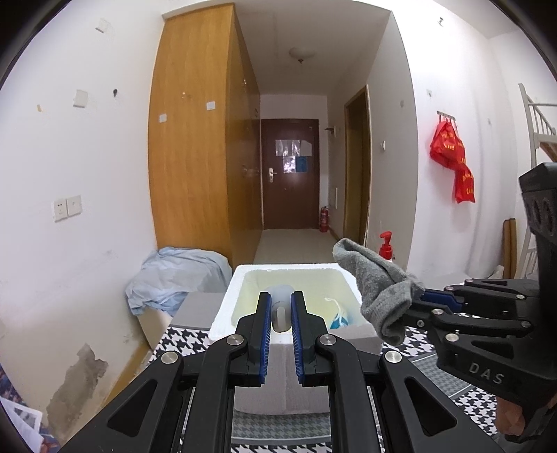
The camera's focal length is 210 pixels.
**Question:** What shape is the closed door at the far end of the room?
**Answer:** It is a tall, upright rectangle.

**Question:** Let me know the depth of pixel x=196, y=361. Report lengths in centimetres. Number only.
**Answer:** 7

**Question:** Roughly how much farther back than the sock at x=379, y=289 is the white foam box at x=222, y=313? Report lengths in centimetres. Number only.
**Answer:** 8

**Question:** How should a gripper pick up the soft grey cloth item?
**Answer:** Pinch a fold of the fabric gently and lift it slowly so it doesn't snag.

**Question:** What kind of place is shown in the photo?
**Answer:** Inside a home

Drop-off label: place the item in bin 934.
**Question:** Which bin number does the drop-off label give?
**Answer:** The label gives bin 934.

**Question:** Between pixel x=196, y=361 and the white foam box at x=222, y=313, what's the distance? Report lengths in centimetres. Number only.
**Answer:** 15

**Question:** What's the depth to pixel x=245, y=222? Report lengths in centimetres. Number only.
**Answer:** 204

